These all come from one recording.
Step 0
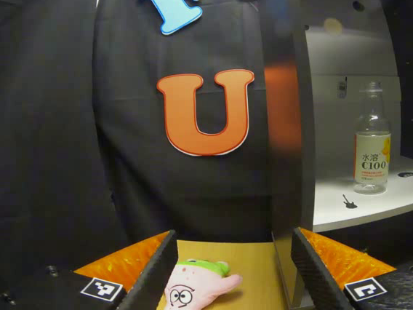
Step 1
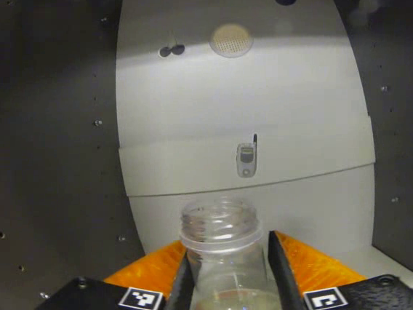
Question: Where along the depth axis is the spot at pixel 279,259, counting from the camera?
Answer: The camera is 11.1 centimetres from the spot at pixel 279,259.

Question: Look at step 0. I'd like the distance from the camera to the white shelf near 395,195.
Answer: It's roughly 24.7 centimetres from the lens.

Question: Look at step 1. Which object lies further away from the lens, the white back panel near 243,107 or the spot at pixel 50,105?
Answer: That's the white back panel near 243,107.

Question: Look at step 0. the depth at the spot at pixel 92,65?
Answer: Looks like 71.5 centimetres.

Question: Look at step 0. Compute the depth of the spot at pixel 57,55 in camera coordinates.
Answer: I'd estimate 55.9 centimetres.

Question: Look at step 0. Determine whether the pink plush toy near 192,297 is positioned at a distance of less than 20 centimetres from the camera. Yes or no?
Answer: no

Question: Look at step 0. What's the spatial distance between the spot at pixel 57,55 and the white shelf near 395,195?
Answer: I get 92.0 centimetres.

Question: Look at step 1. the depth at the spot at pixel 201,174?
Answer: 26.7 centimetres.

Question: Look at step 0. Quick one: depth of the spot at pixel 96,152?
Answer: Somewhere near 71.3 centimetres.

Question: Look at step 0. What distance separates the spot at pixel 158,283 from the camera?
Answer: About 10.8 centimetres from the camera.

